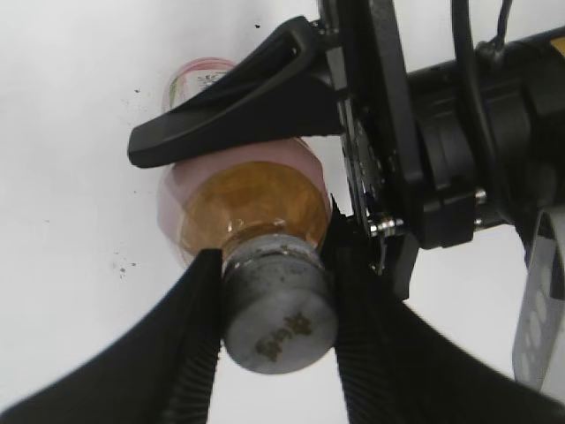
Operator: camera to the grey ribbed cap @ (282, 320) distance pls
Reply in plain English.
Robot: 3.9 inches or so.
